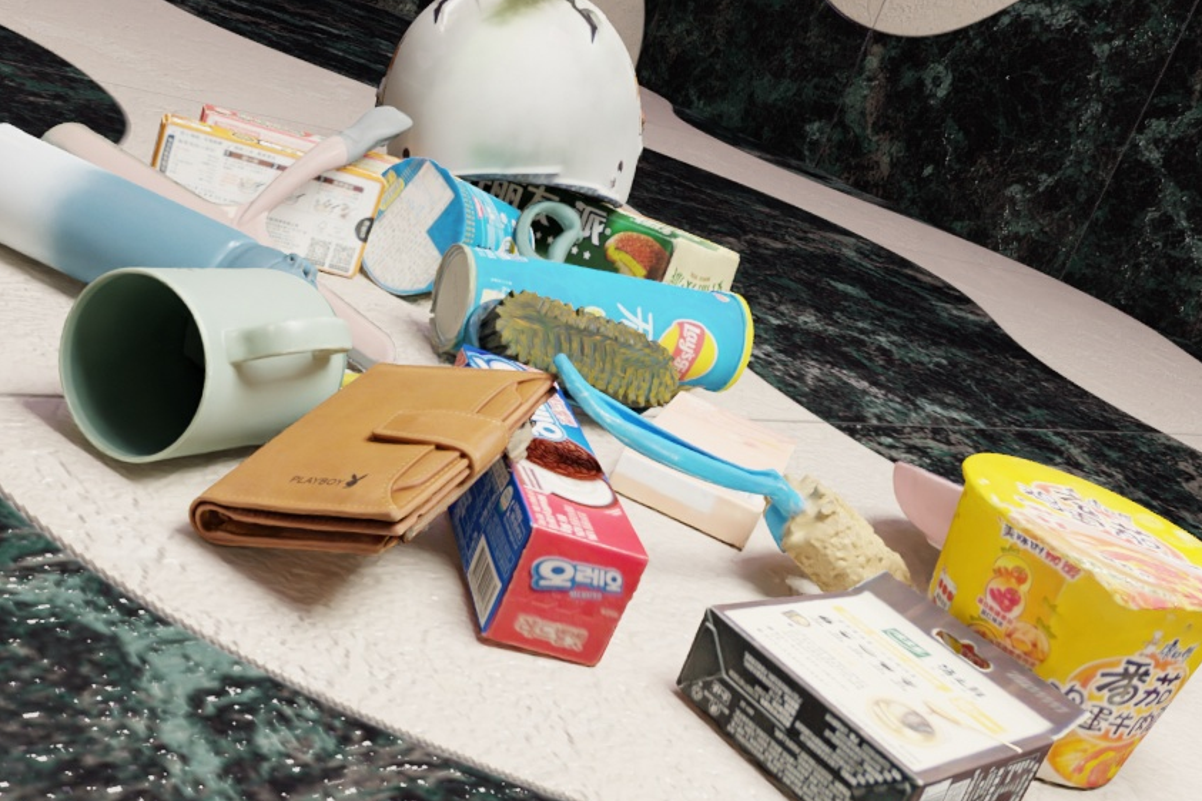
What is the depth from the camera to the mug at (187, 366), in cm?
58.1
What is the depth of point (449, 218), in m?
0.91
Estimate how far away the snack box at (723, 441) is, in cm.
78.6
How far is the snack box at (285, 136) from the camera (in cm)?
95.3
